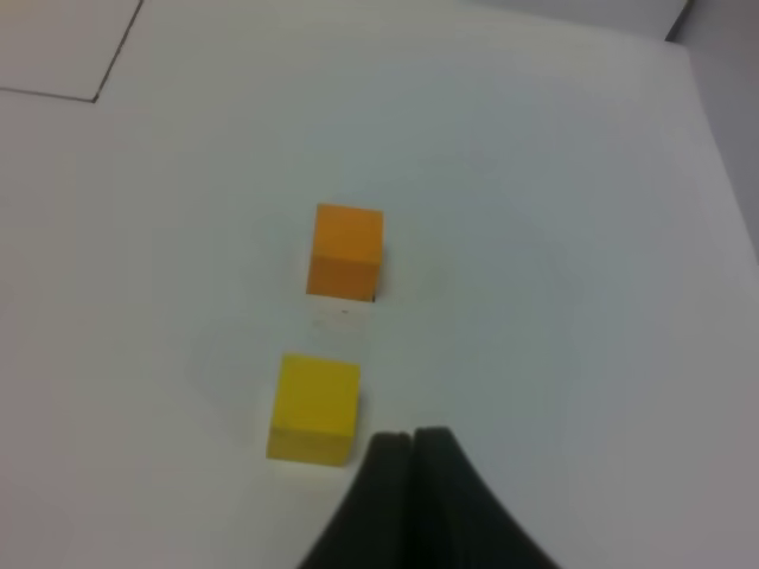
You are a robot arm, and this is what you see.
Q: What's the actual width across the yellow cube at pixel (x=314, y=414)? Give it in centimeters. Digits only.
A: 4.1
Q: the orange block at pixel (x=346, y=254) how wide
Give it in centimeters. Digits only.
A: 4.1
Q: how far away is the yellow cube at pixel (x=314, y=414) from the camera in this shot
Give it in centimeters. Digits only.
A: 35.6
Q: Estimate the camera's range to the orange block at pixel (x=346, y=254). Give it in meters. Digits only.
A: 0.416
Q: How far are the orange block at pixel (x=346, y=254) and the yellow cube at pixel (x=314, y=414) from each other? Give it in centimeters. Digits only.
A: 10.2
